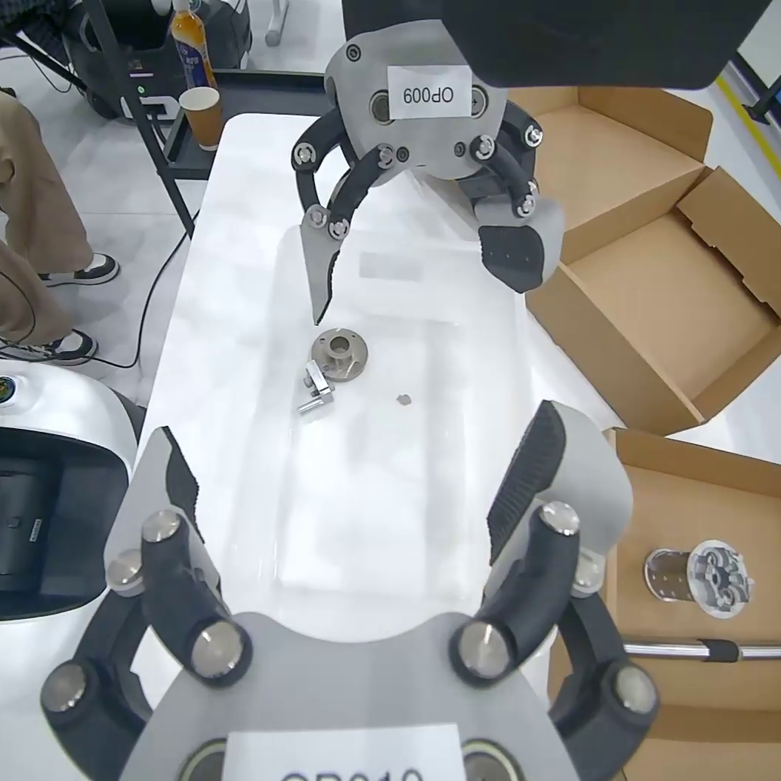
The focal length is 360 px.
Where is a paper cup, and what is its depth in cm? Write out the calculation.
Pixel: (199, 101)
Opposite edges: (198, 86), (205, 150)
Size in the image = √((205 - 198)² + (150 - 86)²) = 64 px
True size ≈ 12.5 cm
Distance = focal length · true size / size in the image = 360 · 12.5 / 64 = 70.3 cm
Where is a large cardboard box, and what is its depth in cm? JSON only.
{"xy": [679, 288], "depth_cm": 40.6}
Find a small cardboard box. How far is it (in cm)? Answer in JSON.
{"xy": [728, 700], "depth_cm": 25.4}
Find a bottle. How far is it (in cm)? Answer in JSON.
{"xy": [186, 25], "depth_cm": 65.6}
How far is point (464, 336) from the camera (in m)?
0.36
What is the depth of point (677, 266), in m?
0.42
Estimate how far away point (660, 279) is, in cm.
40.9
